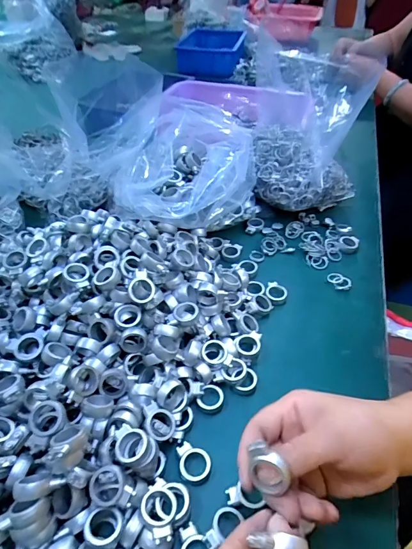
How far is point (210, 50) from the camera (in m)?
0.977
